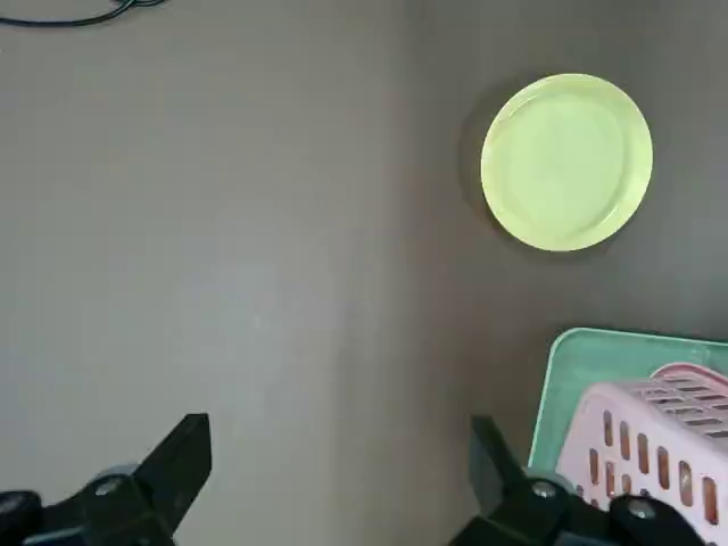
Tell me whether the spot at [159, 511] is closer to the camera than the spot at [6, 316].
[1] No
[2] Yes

[2] Yes

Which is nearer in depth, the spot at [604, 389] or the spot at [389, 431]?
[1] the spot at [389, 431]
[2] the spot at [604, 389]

[2] the spot at [604, 389]

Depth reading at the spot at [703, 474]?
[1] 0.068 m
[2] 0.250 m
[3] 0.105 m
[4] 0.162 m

[2] 0.250 m

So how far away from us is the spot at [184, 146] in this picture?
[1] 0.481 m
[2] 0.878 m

[1] 0.481 m

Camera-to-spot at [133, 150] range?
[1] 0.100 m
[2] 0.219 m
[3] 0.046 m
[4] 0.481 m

[4] 0.481 m

